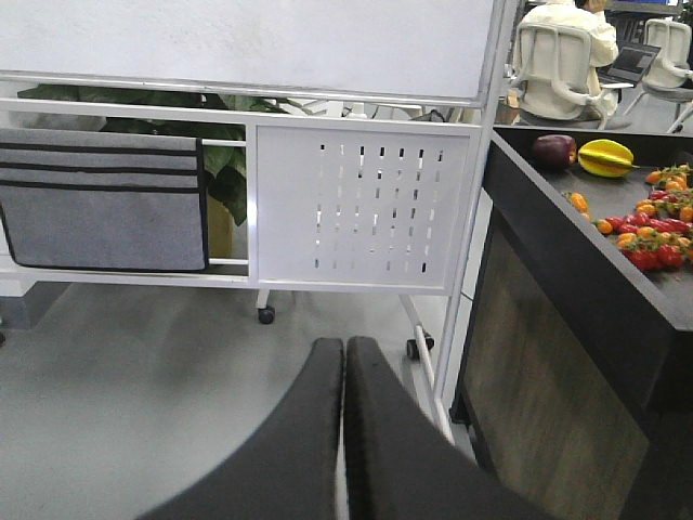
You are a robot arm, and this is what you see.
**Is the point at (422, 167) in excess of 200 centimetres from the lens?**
No.

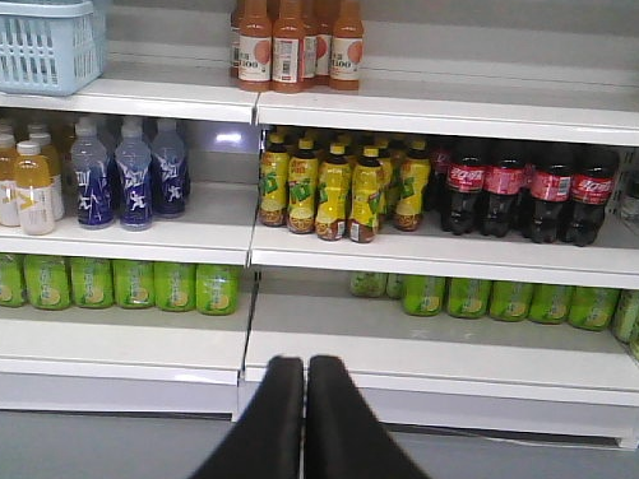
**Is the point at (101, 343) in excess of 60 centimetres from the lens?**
Yes.

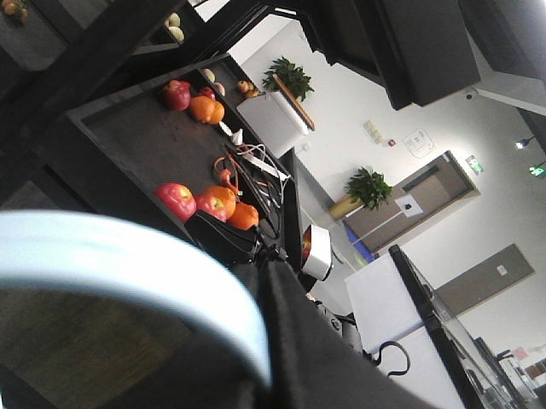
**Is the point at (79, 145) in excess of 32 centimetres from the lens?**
Yes.

